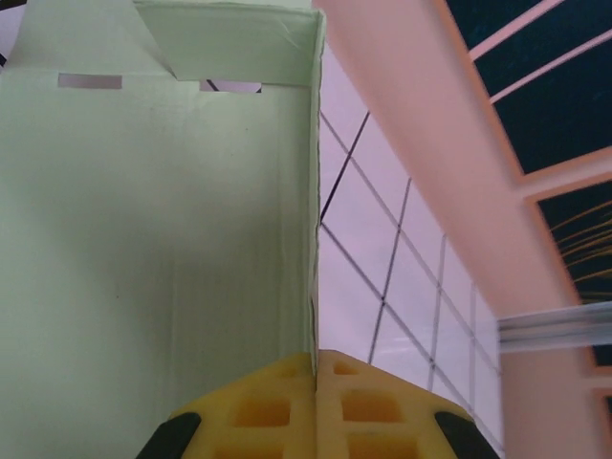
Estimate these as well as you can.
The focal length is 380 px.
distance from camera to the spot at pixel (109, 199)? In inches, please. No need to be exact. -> The camera is 6 in from the spot at pixel (109, 199).
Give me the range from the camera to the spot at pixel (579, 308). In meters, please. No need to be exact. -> I'd estimate 0.56 m.
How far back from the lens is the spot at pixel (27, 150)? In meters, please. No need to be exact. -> Looks like 0.15 m.
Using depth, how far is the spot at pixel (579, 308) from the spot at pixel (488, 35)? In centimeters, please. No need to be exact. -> About 43 cm apart.
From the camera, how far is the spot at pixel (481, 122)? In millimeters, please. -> Maybe 436 mm.
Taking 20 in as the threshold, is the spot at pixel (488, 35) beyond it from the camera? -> nope
